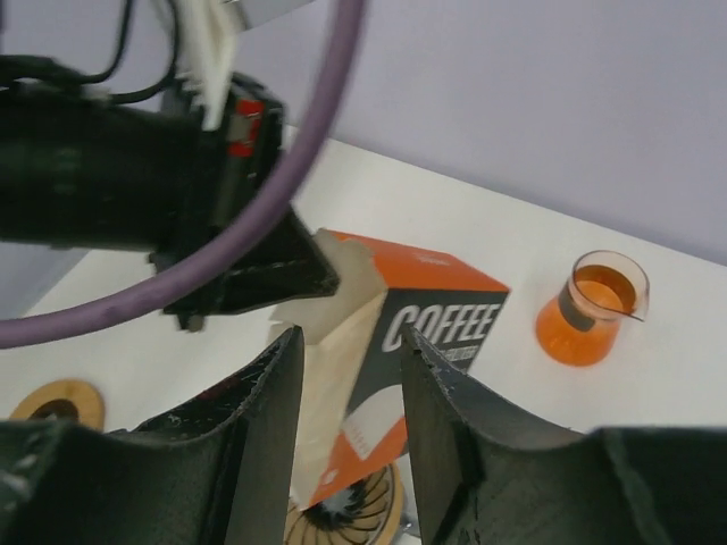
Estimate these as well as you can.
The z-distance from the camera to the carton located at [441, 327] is 256mm.
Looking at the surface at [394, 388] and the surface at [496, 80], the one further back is the surface at [496, 80].
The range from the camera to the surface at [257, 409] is 82mm.
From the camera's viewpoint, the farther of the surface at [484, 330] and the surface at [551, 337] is the surface at [551, 337].
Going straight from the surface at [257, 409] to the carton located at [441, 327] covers 185mm.
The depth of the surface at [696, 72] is 437mm.
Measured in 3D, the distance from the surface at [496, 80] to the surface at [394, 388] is 453mm.
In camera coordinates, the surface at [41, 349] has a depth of 604mm.
